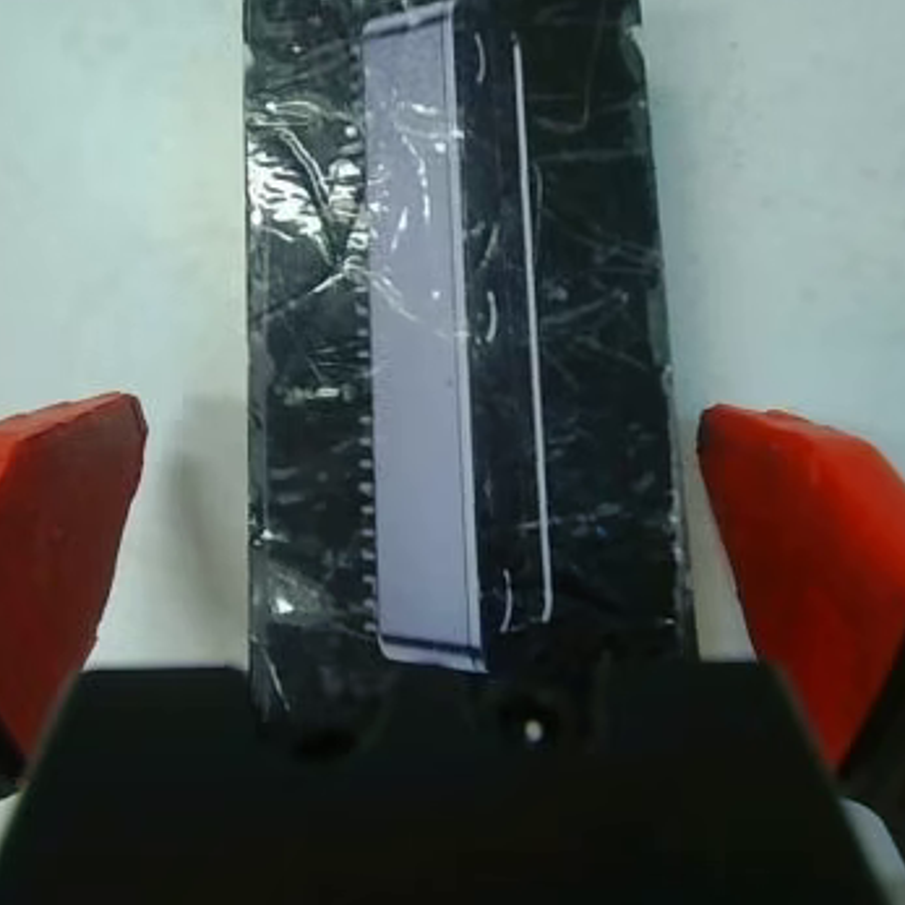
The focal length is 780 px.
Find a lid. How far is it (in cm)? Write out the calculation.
Position in the image: (452, 309)
Edge pixels: (249, 334), (660, 300)
Size in pixels = √((660 - 249)² + (334 - 300)²) = 412 px
Physical size ≈ 5.4 cm
Depth = focal length · physical size / size in pixels = 780 · 5.4 / 412 = 10.2 cm
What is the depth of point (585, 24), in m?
0.10
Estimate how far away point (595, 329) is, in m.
0.10
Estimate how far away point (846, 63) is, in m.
0.13
